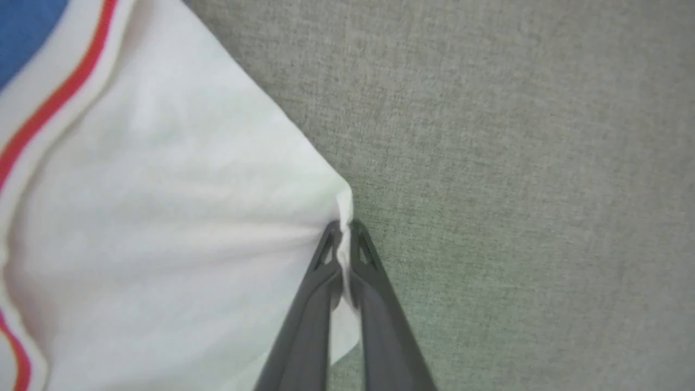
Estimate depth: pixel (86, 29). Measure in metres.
0.073 m.
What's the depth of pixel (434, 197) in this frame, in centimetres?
9.5 cm.
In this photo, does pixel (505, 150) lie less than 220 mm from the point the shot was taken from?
Yep.
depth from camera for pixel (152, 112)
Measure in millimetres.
80 mm.
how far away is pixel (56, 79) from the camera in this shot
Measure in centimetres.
7.3 cm.
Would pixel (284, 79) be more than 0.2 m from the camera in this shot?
Nope.
